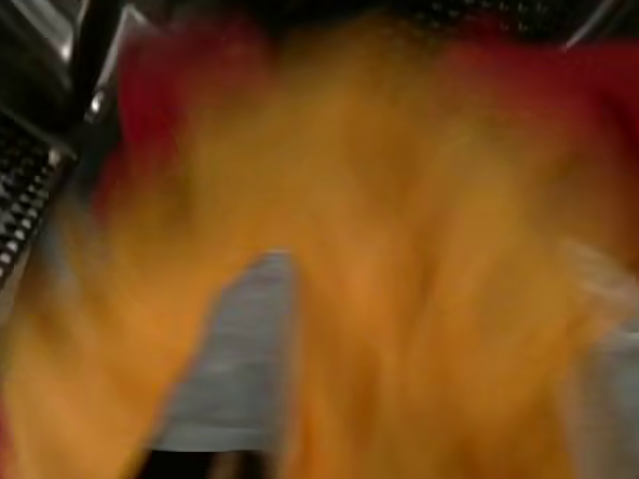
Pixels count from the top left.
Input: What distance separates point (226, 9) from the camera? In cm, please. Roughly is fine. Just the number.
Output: 51
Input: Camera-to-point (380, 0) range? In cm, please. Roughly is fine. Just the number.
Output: 51
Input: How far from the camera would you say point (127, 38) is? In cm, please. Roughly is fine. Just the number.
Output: 51
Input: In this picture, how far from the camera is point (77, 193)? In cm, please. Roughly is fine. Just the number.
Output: 45
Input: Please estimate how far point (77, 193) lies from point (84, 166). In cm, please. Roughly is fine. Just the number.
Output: 3
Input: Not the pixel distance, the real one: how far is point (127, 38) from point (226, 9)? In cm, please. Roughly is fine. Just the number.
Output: 7
